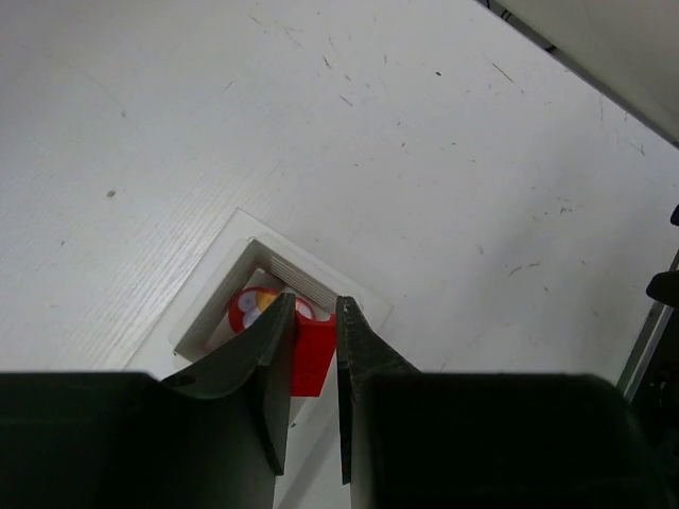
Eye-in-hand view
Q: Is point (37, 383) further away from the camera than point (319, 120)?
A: No.
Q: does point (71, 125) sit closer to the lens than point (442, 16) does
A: Yes.
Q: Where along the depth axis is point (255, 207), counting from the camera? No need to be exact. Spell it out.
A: Thirty-seven centimetres.
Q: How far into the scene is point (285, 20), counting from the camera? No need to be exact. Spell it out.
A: Forty-one centimetres.
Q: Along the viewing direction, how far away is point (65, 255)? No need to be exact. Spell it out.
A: Thirty-four centimetres.
